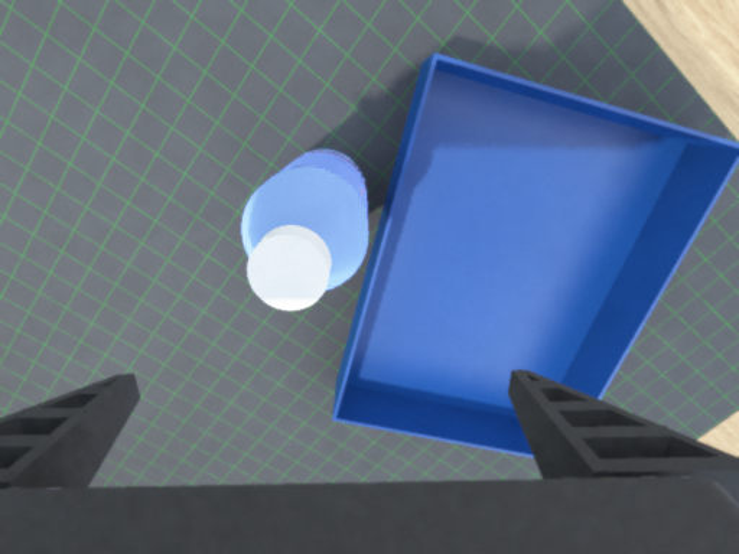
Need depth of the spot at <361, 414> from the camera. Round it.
About 33 centimetres.

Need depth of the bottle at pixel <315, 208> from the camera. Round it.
About 17 centimetres.

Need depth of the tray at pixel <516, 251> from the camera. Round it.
About 32 centimetres.

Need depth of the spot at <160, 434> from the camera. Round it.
About 38 centimetres.

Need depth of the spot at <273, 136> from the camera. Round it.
About 28 centimetres.

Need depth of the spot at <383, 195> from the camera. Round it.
About 30 centimetres.

